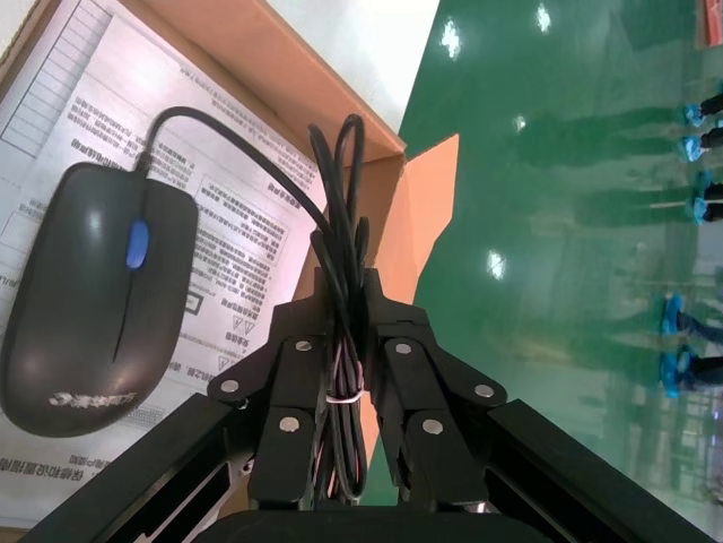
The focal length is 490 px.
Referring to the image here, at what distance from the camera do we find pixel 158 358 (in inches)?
7.90

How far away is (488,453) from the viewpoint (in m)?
0.098

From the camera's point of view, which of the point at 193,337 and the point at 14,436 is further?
the point at 193,337

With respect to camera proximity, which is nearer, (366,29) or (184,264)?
(184,264)

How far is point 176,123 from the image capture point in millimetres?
220

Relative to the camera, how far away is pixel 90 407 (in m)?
0.184

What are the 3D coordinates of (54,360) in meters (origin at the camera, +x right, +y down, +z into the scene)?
(-0.113, 0.033, 0.171)

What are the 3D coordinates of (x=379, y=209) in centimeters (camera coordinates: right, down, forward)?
(0.8, -3.2, 25.6)

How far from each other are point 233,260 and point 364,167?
0.287 ft

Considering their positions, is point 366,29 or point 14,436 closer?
point 14,436

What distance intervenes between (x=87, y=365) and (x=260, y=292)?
3.59 inches

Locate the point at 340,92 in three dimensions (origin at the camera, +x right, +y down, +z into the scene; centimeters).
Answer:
(-1.0, -8.1, 22.3)

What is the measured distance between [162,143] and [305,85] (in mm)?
70

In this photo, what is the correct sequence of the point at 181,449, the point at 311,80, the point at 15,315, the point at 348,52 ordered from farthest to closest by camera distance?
the point at 348,52, the point at 311,80, the point at 15,315, the point at 181,449

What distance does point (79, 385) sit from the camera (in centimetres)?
17.8

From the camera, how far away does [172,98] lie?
8.61 inches

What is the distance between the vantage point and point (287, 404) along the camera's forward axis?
94 mm

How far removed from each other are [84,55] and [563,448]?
21.7 cm

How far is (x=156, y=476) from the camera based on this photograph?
7.7 centimetres

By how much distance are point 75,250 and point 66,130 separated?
0.051 meters

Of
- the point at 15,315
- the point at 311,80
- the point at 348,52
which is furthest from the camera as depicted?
the point at 348,52

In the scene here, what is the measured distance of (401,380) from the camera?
4.08 inches

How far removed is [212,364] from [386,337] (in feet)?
0.455
